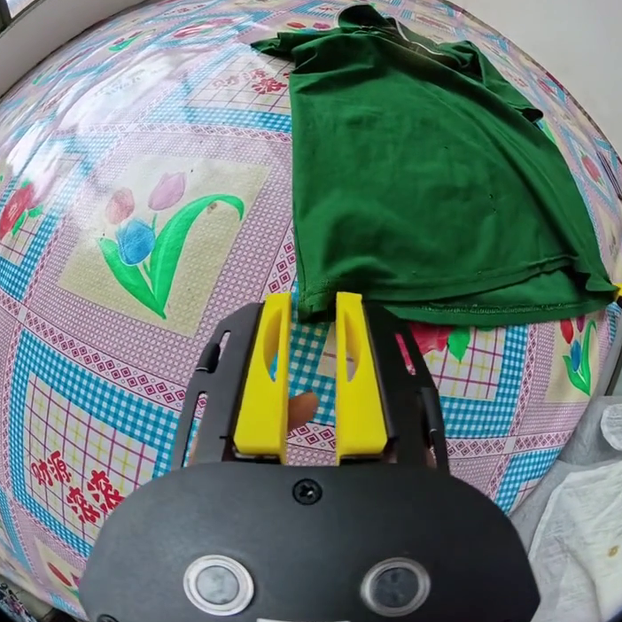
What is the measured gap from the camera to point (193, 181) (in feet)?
0.664

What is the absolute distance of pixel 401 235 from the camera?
7.46 inches

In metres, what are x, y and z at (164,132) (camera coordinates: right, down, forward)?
(-0.173, -0.206, 0.217)

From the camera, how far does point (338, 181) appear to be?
0.674ft

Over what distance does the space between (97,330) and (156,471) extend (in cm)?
12.4

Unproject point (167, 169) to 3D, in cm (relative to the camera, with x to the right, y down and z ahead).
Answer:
(-14.6, -14.1, 20.5)

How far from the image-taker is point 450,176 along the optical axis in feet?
0.708

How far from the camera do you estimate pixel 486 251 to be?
0.648ft

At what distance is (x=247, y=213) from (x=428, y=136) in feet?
0.752

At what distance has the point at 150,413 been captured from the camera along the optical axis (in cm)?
16.0

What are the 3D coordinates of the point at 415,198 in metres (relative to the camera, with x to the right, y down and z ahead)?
(0.097, -0.104, 0.206)

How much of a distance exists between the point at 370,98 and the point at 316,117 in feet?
0.289

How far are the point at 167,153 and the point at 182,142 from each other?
22 millimetres

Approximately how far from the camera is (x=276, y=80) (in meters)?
0.248

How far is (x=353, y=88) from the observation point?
0.800ft

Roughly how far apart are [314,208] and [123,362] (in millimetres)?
197

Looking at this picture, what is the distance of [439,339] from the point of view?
19.0 cm

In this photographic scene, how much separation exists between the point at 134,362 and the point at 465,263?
288 mm
